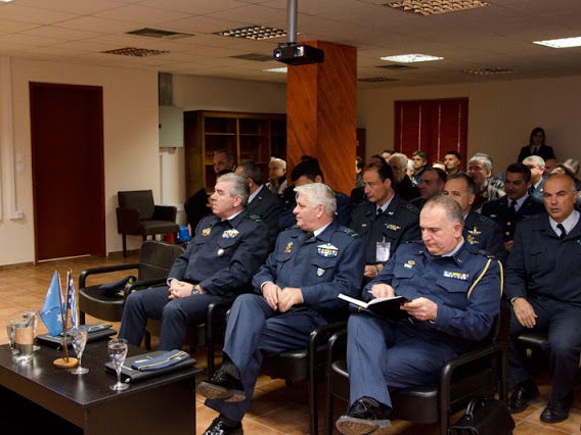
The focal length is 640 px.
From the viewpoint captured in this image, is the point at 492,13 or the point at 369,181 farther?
the point at 492,13

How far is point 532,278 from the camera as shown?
411 cm

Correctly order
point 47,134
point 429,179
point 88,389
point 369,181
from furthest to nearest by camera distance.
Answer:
point 47,134
point 429,179
point 369,181
point 88,389

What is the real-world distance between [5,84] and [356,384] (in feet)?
24.5

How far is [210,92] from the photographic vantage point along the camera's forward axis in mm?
11429

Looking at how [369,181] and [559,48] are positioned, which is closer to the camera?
[369,181]

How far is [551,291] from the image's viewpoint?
4.00 metres

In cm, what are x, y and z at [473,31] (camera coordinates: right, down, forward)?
(194, -198, 683)

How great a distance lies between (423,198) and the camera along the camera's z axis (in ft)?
18.6

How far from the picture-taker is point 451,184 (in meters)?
4.57

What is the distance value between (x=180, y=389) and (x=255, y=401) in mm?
1172

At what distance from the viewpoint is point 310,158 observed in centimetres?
681

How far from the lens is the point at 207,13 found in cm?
599

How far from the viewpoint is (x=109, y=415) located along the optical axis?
2752 mm

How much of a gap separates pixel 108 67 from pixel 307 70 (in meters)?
3.89

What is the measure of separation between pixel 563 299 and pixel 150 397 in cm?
256

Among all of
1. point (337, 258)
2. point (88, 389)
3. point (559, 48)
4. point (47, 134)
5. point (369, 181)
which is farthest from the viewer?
point (47, 134)

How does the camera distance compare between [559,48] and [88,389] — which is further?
[559,48]

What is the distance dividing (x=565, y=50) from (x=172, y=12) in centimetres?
513

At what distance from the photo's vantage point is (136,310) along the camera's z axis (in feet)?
13.9

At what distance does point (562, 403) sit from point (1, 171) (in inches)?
302

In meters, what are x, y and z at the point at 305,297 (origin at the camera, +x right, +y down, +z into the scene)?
(0.08, 0.46, 3.65)

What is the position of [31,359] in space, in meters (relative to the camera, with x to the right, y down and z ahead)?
(-1.28, 0.70, 3.18)
